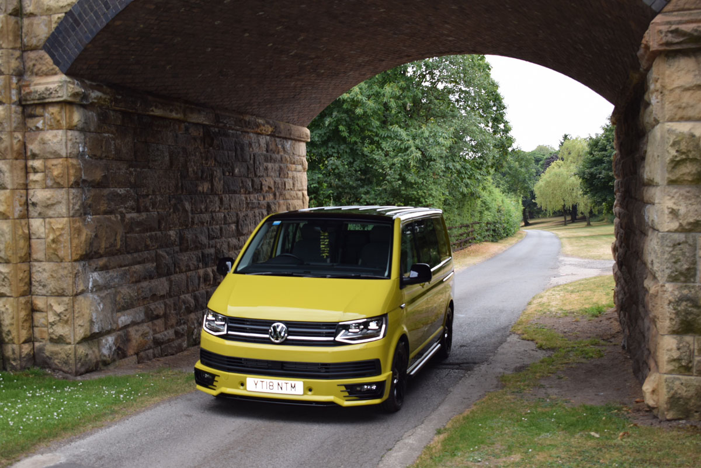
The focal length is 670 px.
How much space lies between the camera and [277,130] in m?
12.4

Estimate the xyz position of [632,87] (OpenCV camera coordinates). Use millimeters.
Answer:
(3020, -1562, 7133)

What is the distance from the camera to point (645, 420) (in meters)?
5.73

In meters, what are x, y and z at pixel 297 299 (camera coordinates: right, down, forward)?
(-0.49, 0.61, 6.19)

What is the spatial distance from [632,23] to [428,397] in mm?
4166

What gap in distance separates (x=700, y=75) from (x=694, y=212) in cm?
111

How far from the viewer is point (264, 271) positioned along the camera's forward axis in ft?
22.5

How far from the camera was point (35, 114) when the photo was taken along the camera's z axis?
7.67m

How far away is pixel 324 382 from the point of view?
5844mm

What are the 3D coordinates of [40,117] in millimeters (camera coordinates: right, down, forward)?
(-3553, -1333, 7648)

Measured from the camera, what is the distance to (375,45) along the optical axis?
35.6ft

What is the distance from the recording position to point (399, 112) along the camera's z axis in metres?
24.4

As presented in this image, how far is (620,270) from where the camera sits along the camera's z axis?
9.81 meters

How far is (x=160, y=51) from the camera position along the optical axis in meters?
8.16

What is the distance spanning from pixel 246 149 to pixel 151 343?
13.2 ft

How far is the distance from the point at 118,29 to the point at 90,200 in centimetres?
200

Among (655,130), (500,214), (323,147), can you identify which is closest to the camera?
(655,130)

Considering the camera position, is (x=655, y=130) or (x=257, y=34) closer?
(x=655, y=130)

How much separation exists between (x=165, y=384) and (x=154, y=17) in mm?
4071

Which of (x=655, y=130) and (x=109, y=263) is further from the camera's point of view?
(x=109, y=263)

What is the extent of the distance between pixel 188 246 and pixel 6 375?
3.12 meters

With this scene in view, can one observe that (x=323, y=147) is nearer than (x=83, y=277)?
No

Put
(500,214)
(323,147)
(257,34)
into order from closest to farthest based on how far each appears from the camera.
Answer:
(257,34)
(323,147)
(500,214)
